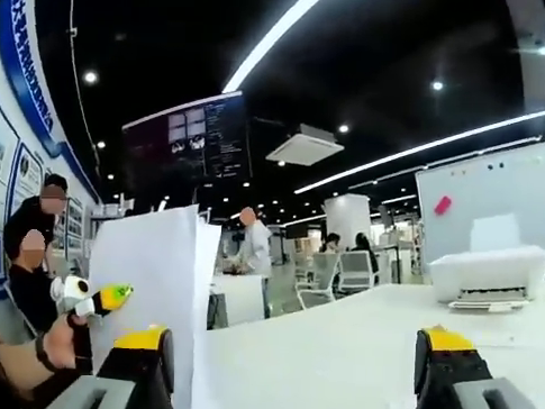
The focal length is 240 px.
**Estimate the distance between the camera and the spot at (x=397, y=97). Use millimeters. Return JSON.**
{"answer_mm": 2680}

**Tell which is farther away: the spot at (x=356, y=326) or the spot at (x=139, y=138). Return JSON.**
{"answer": "spot at (x=139, y=138)"}

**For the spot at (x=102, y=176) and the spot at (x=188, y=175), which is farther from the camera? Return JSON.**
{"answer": "spot at (x=102, y=176)"}

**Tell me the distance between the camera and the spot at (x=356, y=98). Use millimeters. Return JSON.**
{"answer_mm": 2821}

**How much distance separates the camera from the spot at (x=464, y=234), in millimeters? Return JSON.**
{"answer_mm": 908}

